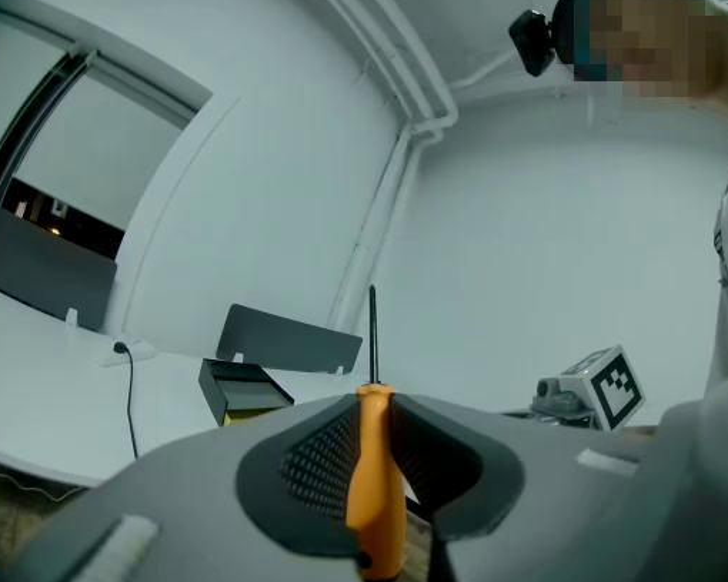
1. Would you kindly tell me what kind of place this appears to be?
An indoor room with white walls
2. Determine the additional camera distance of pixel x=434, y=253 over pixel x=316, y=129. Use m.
0.36 m
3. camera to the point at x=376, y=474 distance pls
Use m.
0.09 m
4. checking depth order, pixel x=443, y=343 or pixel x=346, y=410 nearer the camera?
pixel x=346, y=410
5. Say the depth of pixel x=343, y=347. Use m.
1.24 m
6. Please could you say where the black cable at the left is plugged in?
It is plugged into the white power strip on the white table.
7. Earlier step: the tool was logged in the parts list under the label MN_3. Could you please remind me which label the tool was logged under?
The tool was logged under the label MN_3.
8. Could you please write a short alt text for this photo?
A gripper holds an orange-handled screwdriver upright in a white-walled room.
